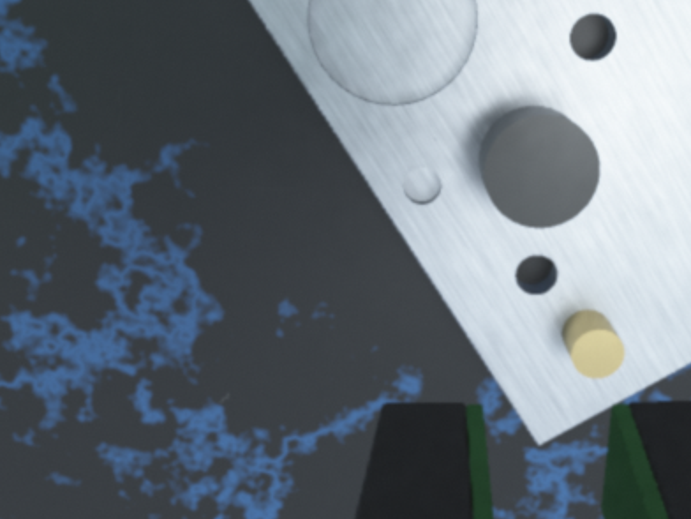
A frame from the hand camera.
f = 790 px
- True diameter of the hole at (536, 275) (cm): 1.2
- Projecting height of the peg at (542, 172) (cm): 1.6
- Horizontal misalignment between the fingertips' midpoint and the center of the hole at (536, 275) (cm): 4.4
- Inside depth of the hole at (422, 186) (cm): 0.3
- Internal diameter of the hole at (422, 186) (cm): 1.0
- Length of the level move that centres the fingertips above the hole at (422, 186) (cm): 1.4
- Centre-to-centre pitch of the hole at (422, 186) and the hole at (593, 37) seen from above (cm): 6.0
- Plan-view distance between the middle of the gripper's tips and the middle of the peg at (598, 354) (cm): 6.7
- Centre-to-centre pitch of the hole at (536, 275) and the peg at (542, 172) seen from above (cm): 3.3
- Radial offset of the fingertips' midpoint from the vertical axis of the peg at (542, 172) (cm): 2.2
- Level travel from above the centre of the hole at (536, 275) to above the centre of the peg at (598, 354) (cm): 2.3
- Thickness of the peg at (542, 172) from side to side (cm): 2.9
